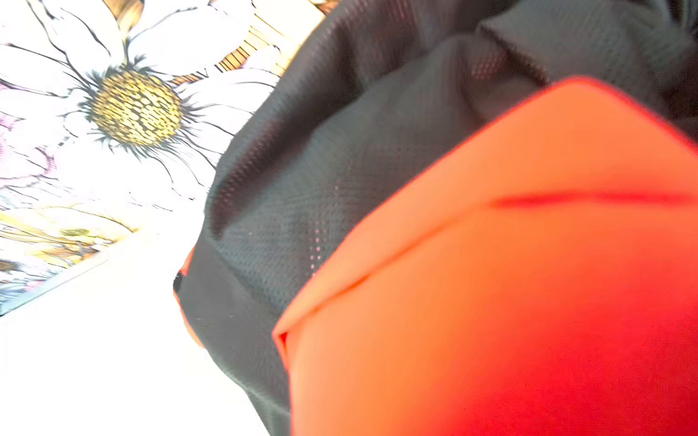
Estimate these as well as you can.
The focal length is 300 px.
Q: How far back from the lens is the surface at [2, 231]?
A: 459 millimetres from the camera.
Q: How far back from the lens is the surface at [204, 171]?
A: 430 millimetres from the camera.
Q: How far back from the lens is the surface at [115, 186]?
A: 422 millimetres from the camera.
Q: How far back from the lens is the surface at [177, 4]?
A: 250 millimetres from the camera.
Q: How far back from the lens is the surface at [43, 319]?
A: 534 millimetres from the camera.
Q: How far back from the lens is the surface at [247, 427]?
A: 308 millimetres from the camera.
